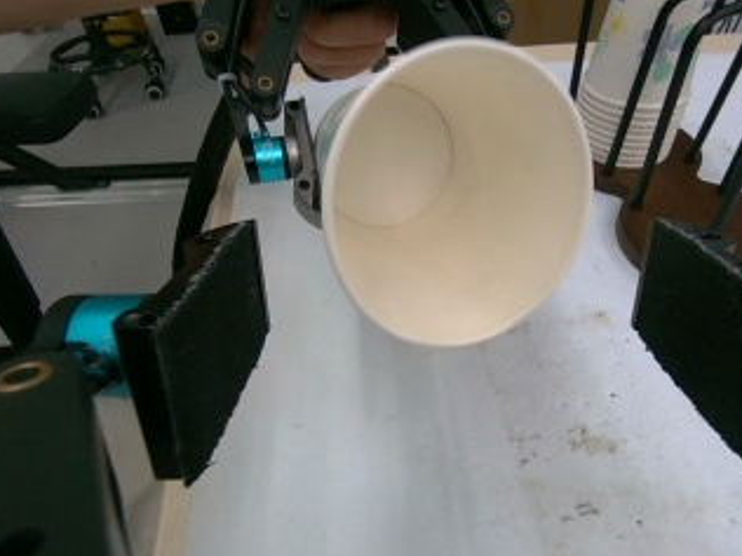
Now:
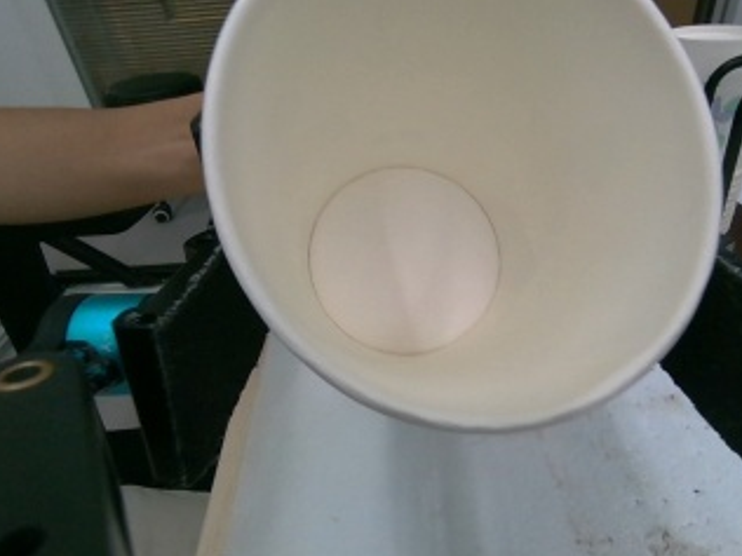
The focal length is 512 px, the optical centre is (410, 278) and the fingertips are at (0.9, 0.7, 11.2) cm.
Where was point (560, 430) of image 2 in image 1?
[499, 344]
